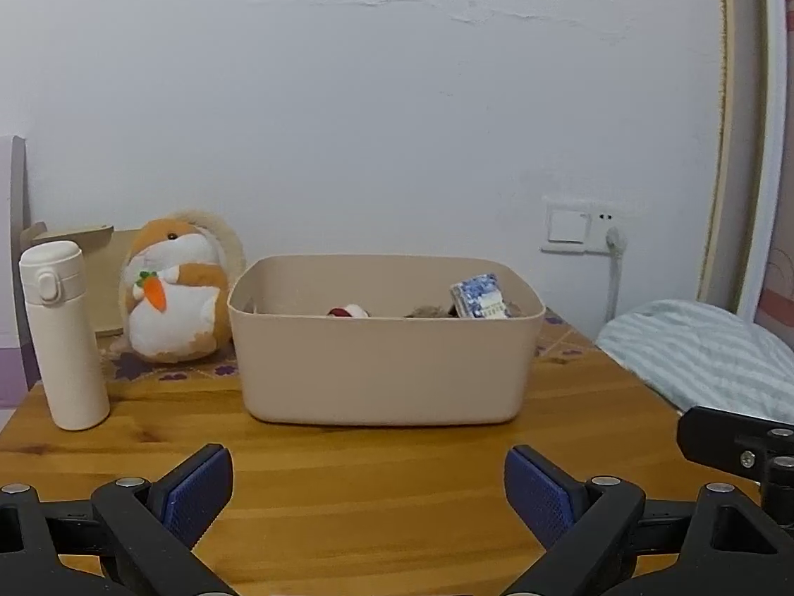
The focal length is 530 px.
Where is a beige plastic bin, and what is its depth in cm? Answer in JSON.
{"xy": [386, 360], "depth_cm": 45.7}
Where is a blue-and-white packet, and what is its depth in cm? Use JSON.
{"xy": [479, 298], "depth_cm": 47.8}
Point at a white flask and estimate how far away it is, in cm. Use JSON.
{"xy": [61, 337], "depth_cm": 42.8}
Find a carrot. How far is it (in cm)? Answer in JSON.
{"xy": [154, 292], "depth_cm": 55.5}
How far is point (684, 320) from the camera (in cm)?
70.2
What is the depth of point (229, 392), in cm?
55.5
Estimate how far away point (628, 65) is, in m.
0.726
